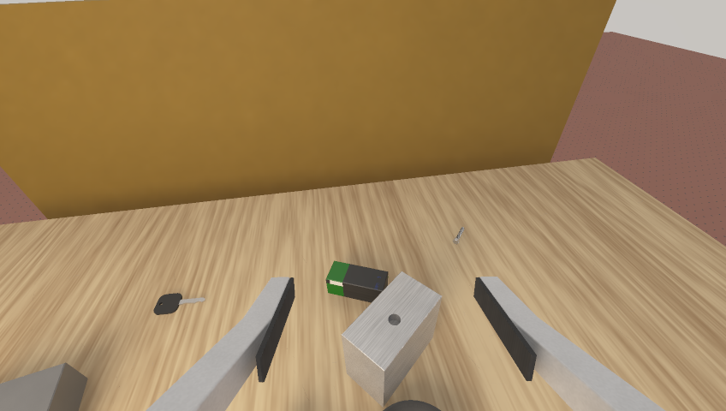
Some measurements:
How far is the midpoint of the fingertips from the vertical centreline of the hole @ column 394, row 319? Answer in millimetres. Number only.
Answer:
70
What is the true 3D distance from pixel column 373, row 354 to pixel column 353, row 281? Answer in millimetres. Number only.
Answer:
121
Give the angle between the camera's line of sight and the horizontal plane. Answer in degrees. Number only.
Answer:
39
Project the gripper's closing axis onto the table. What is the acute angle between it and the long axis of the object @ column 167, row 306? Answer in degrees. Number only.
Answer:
5
